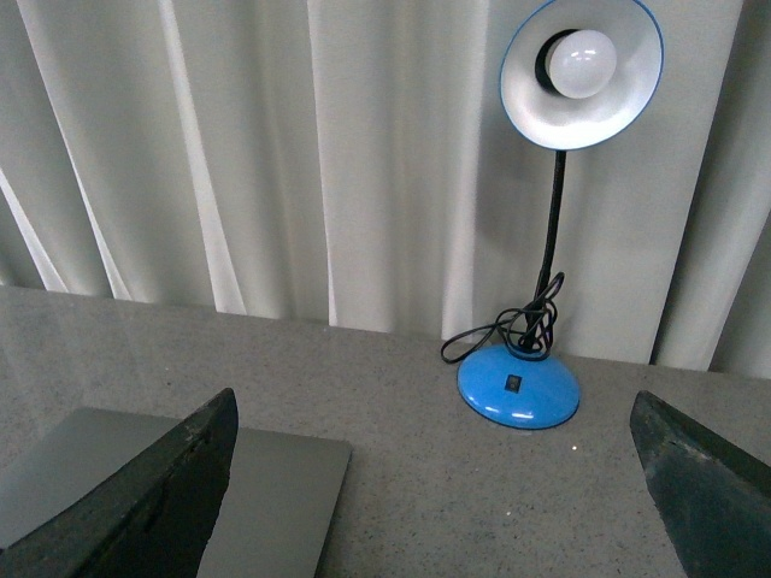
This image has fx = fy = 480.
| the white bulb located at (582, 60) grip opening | 49 millimeters |
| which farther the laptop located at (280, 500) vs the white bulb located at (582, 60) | The laptop |
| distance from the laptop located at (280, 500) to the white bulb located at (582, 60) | 433 millimeters |
